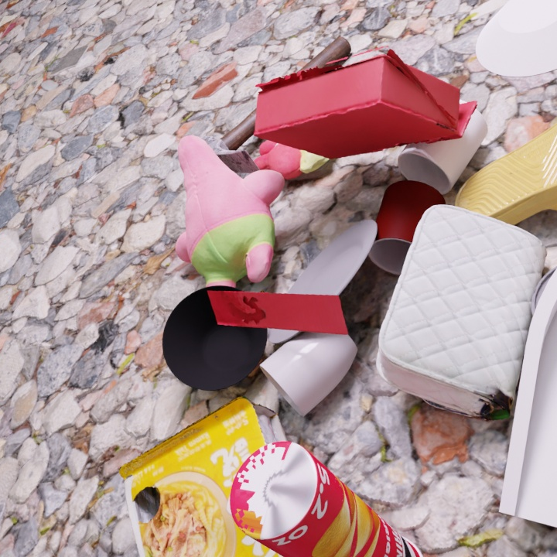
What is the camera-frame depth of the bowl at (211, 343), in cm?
83.1
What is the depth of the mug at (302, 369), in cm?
77.1
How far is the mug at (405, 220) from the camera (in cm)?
80.1
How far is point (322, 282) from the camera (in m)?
0.79
